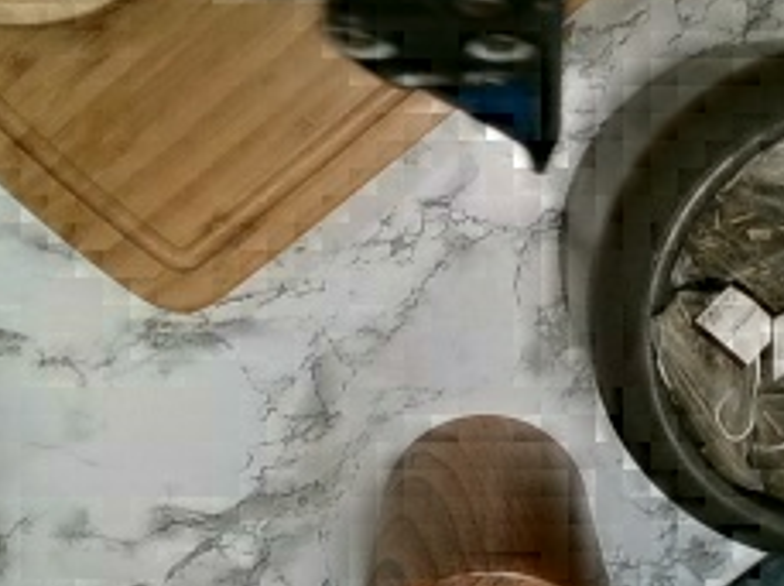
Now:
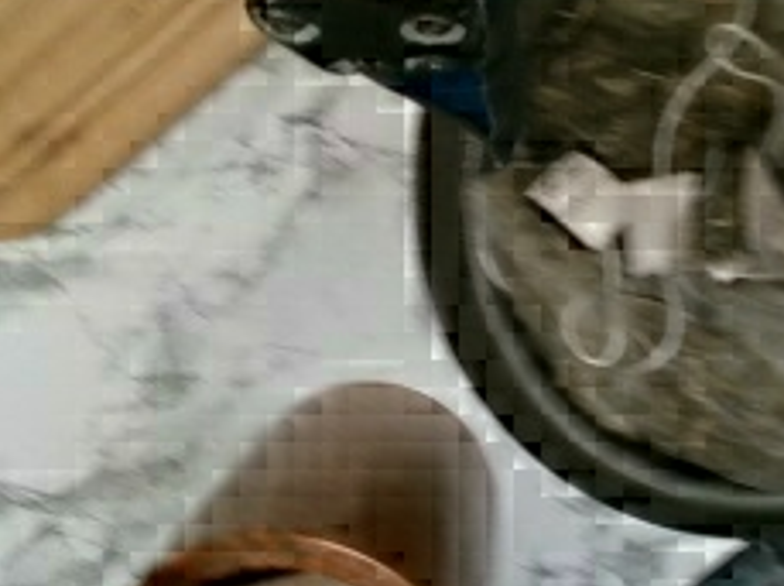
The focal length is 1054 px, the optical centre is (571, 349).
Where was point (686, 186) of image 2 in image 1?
out of view
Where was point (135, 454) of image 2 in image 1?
[285, 479]
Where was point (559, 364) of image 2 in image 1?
[709, 440]
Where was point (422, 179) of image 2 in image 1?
[605, 301]
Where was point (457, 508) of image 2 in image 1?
[590, 531]
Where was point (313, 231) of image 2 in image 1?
[441, 293]
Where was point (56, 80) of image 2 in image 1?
[235, 177]
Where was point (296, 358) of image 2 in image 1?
[424, 397]
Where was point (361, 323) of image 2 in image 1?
[479, 368]
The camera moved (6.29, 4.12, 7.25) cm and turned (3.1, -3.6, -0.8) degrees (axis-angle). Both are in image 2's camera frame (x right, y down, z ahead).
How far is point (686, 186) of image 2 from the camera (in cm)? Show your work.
In image 1: out of view, so can't triangulate
Estimated depth ≈ 22.0 cm
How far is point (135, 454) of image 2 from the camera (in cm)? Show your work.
In image 1: (285, 479)
Lens distortion: small
With the camera's turn undone = (285, 479) rotated by (-3.1, 3.6, 0.8) degrees = (351, 531)
Parallax in x = 351 − 135 = 216 px
Pixels from centre = 351 − 571 = -220 px
Depth = (focal length × move right − pixels from centre × move ahead) ÷ parallax = (1054 × 6.29 − (-220) × 7.25) ÷ 216 = (6629.66 − (-1595)) ÷ 216 = 8224.66 ÷ 216 = 38.1 cm
